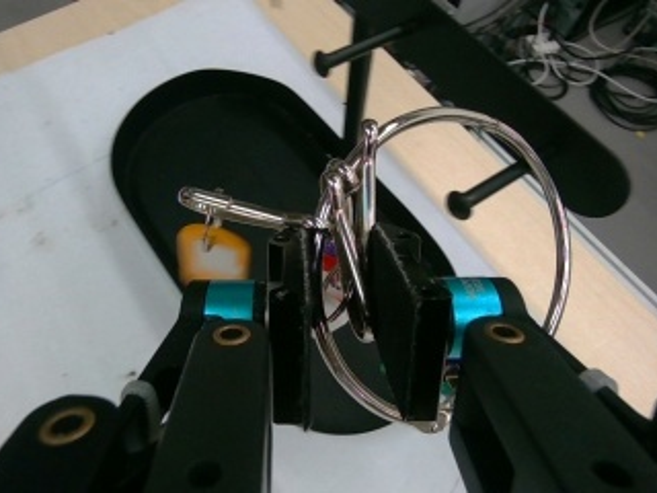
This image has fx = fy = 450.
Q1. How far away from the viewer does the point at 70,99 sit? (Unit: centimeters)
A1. Roughly 37.3 cm.

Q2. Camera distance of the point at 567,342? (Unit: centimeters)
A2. I'd estimate 32.9 cm.

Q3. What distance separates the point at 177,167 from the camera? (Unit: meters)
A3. Its depth is about 0.345 m.

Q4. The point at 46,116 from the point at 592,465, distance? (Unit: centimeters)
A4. I'd say 43.7 cm.

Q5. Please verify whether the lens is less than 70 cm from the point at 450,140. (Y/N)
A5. Y.

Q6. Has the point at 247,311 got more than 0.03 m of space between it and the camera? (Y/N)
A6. Y.

